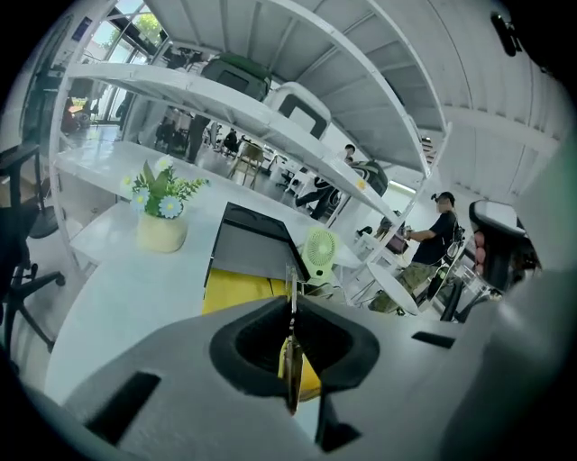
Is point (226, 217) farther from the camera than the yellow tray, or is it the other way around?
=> Point (226, 217)
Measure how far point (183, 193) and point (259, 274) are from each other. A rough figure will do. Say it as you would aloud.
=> Two hundred fifty-eight millimetres
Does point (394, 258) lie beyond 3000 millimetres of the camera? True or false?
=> False
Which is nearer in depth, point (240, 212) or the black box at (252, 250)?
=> The black box at (252, 250)
